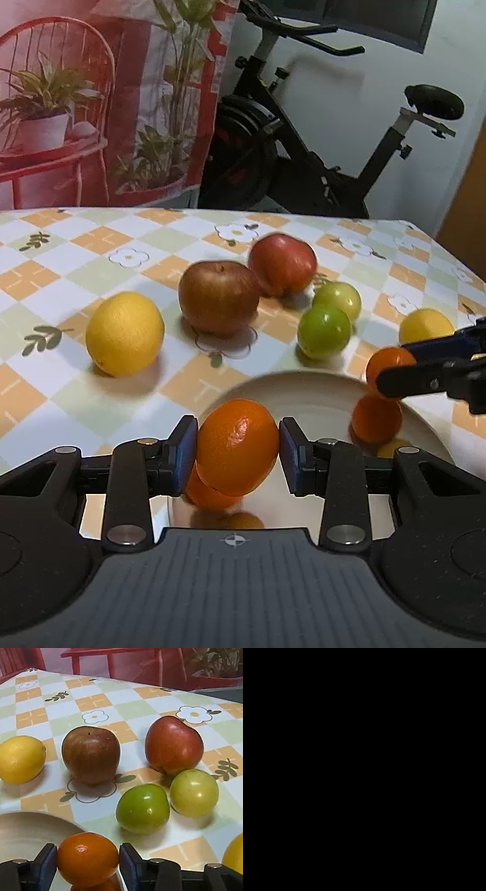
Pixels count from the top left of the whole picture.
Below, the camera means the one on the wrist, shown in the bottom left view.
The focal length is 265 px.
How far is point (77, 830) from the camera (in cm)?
22.7
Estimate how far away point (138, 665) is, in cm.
89.4
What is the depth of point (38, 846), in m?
0.245
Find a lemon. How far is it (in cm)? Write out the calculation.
Pixel: (19, 759)
Edges: (19, 735), (19, 784)
Apparent span = 784 − 735 = 49 px
Physical span ≈ 5.7 cm
Distance from the camera = focal length × physical span / apparent span = 265 × 5.7 / 49 = 30.8 cm
